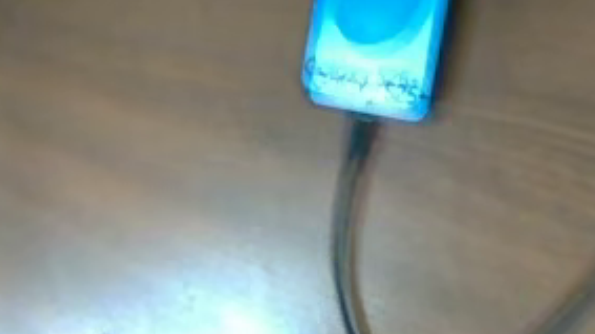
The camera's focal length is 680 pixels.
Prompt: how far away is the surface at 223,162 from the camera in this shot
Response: It's roughly 38.9cm from the lens.

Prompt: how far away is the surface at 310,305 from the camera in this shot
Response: It's roughly 34.4cm from the lens.

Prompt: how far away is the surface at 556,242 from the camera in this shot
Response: It's roughly 26.1cm from the lens.

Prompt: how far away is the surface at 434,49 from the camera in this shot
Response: It's roughly 29.3cm from the lens.

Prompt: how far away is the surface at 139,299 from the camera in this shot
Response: It's roughly 43.4cm from the lens.

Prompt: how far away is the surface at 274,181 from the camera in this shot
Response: It's roughly 36.3cm from the lens.

